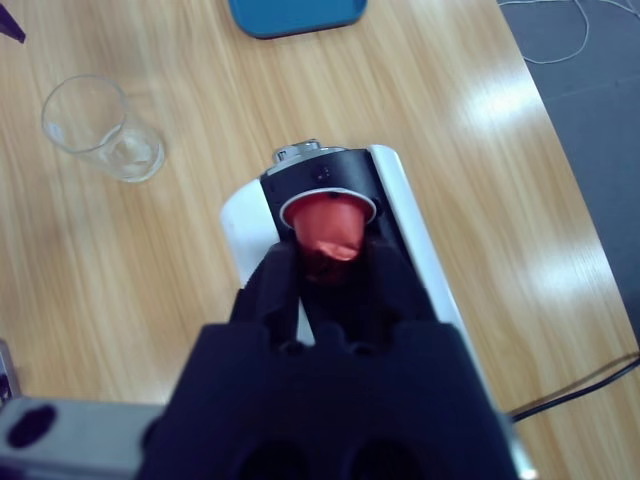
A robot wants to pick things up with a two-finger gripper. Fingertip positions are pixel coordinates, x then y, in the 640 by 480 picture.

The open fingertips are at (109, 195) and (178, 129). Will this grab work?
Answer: No

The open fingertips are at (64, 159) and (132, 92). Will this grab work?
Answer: Yes

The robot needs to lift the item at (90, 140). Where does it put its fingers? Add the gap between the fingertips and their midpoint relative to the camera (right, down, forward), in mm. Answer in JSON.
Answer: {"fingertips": [[66, 162], [136, 94]], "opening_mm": 90, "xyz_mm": [-211, -118, 274]}

